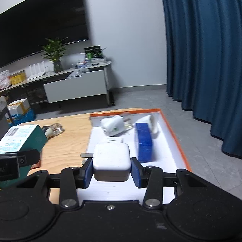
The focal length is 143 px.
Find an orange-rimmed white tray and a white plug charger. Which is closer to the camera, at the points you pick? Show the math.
Orange-rimmed white tray: pixel (167, 154), depth ≈ 34.8 cm
White plug charger: pixel (111, 161), depth ≈ 12.0 cm
Compare the depths: 12.0 < 34.8
Closer to the camera: white plug charger
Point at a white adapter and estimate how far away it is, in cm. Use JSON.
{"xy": [113, 124], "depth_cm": 41.2}
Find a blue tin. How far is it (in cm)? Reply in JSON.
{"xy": [143, 142], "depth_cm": 31.3}
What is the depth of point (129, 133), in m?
0.439
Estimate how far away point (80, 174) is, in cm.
9.5
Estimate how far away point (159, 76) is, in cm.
180.6
